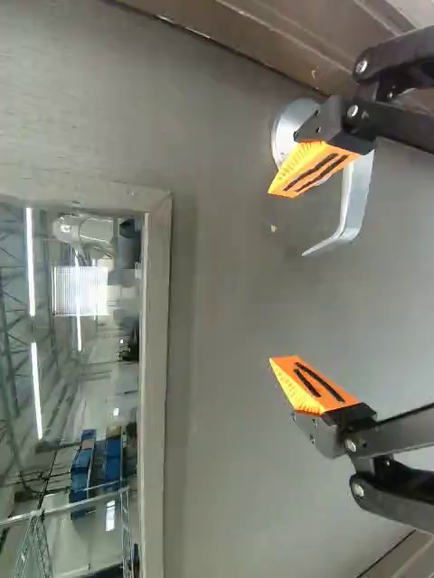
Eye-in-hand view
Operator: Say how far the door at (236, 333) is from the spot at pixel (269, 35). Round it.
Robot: About 30 centimetres apart.
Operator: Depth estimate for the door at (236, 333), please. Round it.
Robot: Roughly 25 centimetres.
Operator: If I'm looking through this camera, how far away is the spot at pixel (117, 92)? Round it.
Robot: I'd say 18 centimetres.
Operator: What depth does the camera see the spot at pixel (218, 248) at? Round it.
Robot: Around 23 centimetres.
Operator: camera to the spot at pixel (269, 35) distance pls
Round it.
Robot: 19 centimetres from the camera.
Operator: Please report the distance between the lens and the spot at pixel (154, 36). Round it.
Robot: It's roughly 18 centimetres from the lens.
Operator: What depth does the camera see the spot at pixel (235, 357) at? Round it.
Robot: I'd say 26 centimetres.
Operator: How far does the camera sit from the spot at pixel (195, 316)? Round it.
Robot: Its depth is about 23 centimetres.
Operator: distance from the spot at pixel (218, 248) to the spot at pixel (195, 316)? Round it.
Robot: The distance is about 8 centimetres.
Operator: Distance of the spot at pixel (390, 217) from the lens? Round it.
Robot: 33 centimetres, roughly.
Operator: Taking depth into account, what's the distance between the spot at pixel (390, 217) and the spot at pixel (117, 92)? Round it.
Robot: Close to 38 centimetres.
